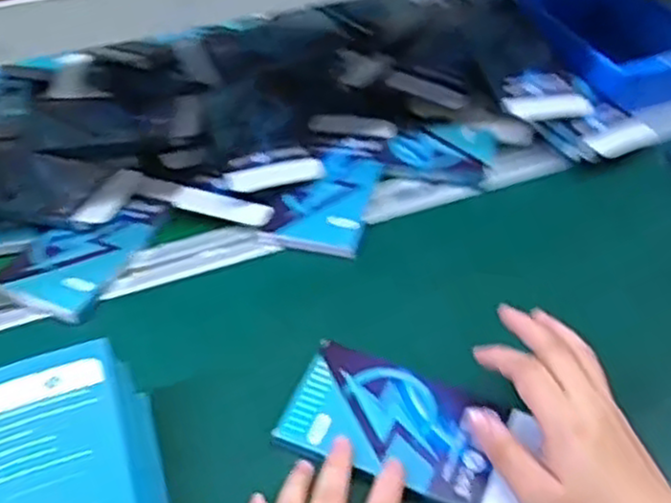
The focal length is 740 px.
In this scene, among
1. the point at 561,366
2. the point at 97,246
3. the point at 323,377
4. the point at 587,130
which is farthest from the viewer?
the point at 587,130

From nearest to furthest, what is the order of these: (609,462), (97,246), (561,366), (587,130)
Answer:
1. (609,462)
2. (561,366)
3. (97,246)
4. (587,130)

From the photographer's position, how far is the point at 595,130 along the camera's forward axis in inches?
25.43

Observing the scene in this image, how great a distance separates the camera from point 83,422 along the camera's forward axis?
0.404m

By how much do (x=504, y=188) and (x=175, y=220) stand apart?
29.0 centimetres

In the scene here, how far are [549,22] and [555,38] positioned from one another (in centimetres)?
2.7

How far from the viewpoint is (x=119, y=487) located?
1.243 ft

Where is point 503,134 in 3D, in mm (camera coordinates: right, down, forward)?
(154, -108, 673)

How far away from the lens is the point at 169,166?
2.113 feet

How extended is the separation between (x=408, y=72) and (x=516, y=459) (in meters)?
0.400

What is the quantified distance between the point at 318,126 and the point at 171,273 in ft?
0.612

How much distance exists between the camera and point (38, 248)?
1.907 feet

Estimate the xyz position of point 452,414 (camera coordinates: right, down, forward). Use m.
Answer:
(0.073, 0.101, 0.460)

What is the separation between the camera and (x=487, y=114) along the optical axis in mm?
673

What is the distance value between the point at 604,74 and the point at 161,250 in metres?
0.426

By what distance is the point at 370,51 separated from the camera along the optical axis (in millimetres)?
716

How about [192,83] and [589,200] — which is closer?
[589,200]

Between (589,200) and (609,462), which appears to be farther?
(589,200)

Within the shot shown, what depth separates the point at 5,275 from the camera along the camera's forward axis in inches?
22.12

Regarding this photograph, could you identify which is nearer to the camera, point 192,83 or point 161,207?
point 161,207

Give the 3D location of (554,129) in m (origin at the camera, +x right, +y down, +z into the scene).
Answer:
(0.194, -0.108, 0.644)

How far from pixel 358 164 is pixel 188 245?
0.156 m

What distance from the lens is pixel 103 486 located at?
379mm
